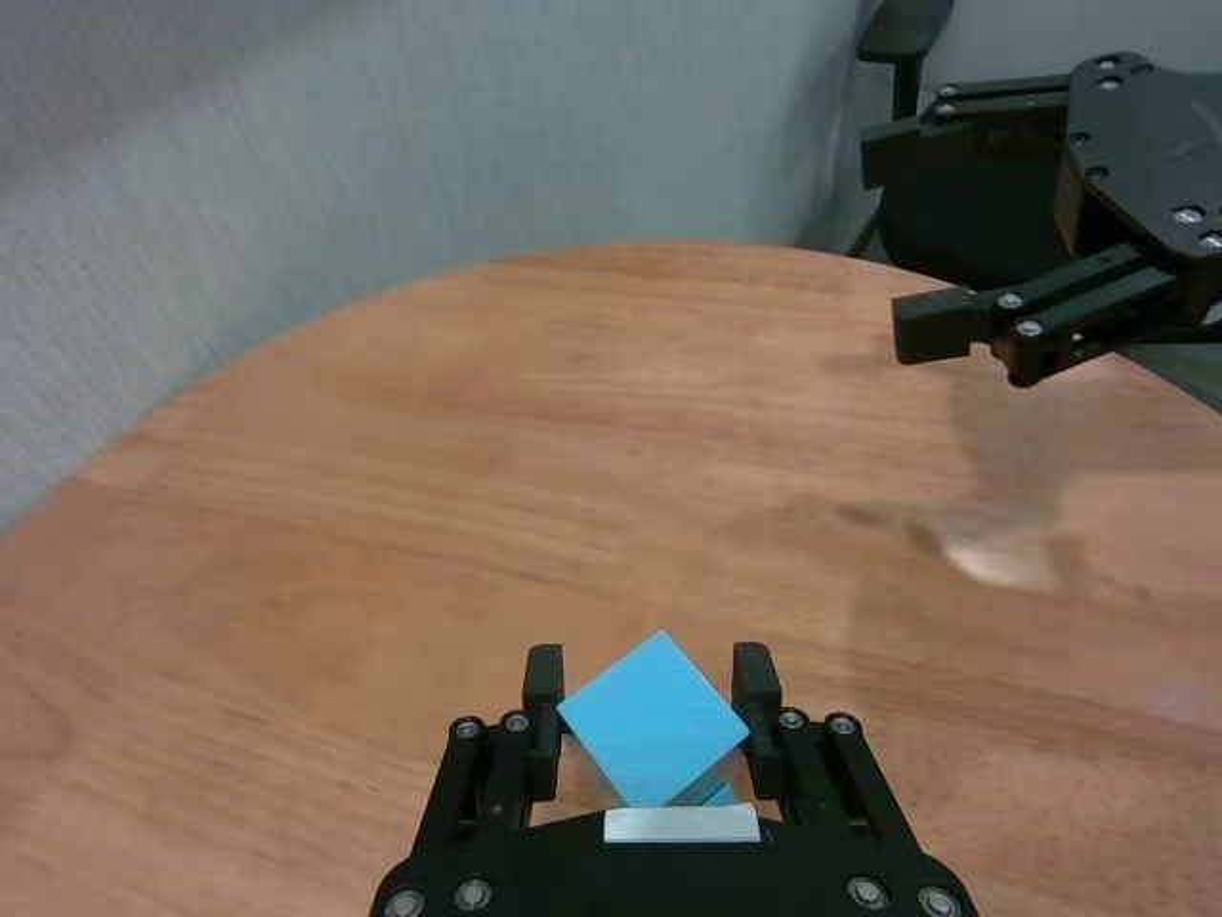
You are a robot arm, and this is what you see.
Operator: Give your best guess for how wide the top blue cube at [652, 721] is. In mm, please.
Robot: 29 mm
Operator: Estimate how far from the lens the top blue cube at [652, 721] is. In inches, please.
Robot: 6.1 in
